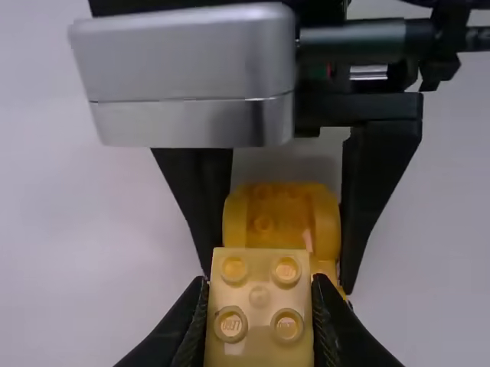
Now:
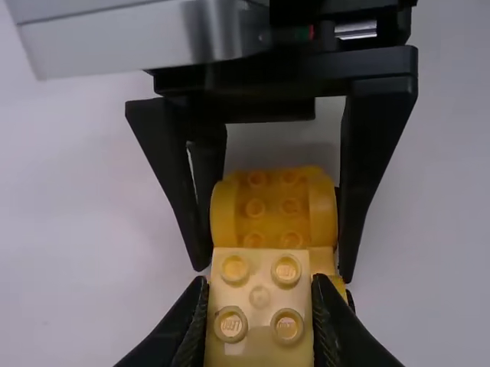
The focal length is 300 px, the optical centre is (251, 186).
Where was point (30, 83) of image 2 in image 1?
[18, 86]
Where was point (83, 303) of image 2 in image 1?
[98, 314]
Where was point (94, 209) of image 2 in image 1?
[100, 219]
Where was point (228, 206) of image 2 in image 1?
[244, 221]
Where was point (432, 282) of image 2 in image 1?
[425, 284]
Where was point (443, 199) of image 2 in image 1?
[434, 206]
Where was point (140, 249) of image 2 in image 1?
[151, 259]
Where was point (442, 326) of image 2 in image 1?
[434, 323]
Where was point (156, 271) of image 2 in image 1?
[168, 280]
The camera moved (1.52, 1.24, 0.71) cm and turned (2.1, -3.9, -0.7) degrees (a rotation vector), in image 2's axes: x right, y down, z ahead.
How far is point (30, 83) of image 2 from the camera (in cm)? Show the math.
Match in image 1: (18, 86)
Lens distortion: small
With the camera's turn undone = (18, 86) rotated by (-2.1, 3.9, 0.7) degrees = (53, 100)
Shift in x = 53 − 30 = 23 px
Pixels from centre = 53 − 251 = -198 px
Depth = (focal length × move right − pixels from centre × move ahead) ÷ shift = (300 × 1.52 − (-198) × 0.71) ÷ 23 = (456 − (-140.58)) ÷ 23 = 596.58 ÷ 23 = 25.9 cm
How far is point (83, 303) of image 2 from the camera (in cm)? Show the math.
Match in image 1: (98, 314)
Lens distortion: small
With the camera's turn undone = (98, 314) rotated by (-2.1, 3.9, 0.7) degrees = (119, 321)
Shift in x = 119 − 83 = 36 px
Pixels from centre = 119 − 251 = -132 px
Depth = (focal length × move right − pixels from centre × move ahead) ÷ shift = (300 × 1.52 − (-132) × 0.71) ÷ 36 = (456 − (-93.72)) ÷ 36 = 549.72 ÷ 36 = 15.3 cm
